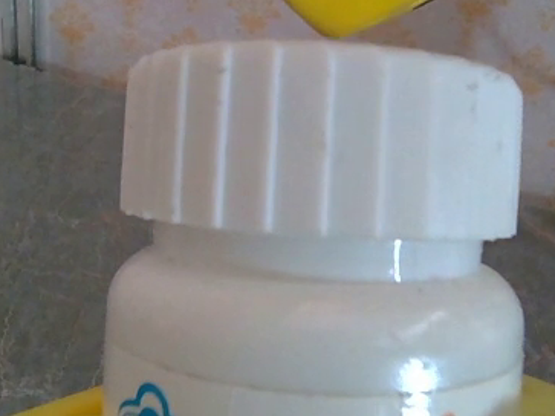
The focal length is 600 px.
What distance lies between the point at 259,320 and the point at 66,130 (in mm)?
510

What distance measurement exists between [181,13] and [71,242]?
342mm

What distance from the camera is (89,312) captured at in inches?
13.45

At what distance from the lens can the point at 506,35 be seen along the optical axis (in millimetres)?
560

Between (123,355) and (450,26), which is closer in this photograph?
(123,355)

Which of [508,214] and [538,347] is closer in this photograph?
[508,214]

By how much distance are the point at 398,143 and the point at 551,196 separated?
63.8 cm

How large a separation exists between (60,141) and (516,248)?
383 millimetres

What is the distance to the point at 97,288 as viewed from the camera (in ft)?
1.180

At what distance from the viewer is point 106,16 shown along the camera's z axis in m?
0.667

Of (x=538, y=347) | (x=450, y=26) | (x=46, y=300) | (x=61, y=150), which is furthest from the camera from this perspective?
(x=450, y=26)

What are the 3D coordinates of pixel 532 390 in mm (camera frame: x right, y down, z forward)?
(32, 23, 75)

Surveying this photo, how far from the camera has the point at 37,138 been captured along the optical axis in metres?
0.504

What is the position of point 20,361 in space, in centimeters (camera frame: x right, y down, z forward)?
(-12.7, 7.6, 30.5)

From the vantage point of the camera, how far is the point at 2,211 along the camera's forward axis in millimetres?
409

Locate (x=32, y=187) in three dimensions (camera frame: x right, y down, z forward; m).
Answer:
(-0.177, -0.015, 0.439)

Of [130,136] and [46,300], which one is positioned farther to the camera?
[46,300]

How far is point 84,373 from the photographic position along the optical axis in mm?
305

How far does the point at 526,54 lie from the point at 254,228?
0.586 meters

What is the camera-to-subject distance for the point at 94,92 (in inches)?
23.67

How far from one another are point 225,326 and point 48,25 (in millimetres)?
727

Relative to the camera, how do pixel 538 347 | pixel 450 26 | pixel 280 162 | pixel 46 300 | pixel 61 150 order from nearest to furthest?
1. pixel 280 162
2. pixel 46 300
3. pixel 538 347
4. pixel 61 150
5. pixel 450 26

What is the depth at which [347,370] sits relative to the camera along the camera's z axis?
51 mm
